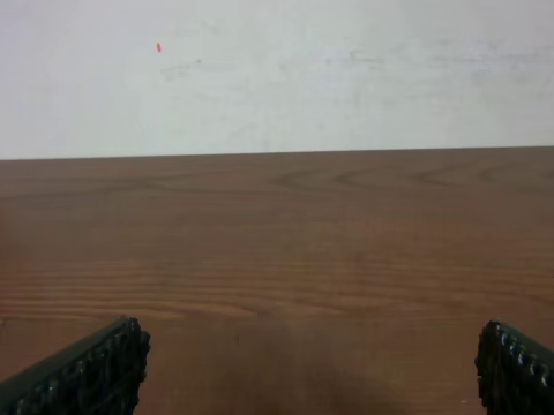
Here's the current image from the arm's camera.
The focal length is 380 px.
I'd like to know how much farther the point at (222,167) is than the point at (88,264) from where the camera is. 18.6 cm
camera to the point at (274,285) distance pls 34.9 cm
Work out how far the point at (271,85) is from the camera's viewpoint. 57.2 cm
